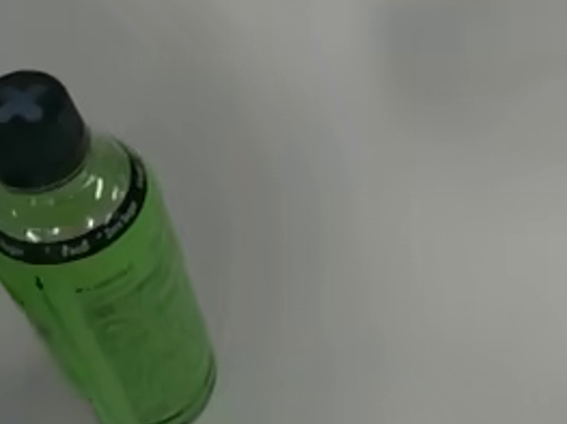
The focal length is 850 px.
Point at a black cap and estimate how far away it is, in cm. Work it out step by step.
Location: (26, 132)
Edge pixels: (2, 78), (55, 184)
Size in the image = √((55 − 2)² + (184 − 78)²) = 119 px
True size ≈ 3.5 cm
Distance from the camera = focal length × true size ÷ size in the image = 850 × 3.5 ÷ 119 = 25.0 cm
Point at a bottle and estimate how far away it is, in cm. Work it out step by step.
Location: (85, 237)
Edge pixels: (18, 303), (162, 201)
Size in the image = √((162 − 18)² + (303 − 201)²) = 176 px
True size ≈ 5.9 cm
Distance from the camera = focal length × true size ÷ size in the image = 850 × 5.9 ÷ 176 = 28.5 cm
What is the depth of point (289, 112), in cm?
51.3
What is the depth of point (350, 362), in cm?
41.9
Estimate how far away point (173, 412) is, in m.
0.376
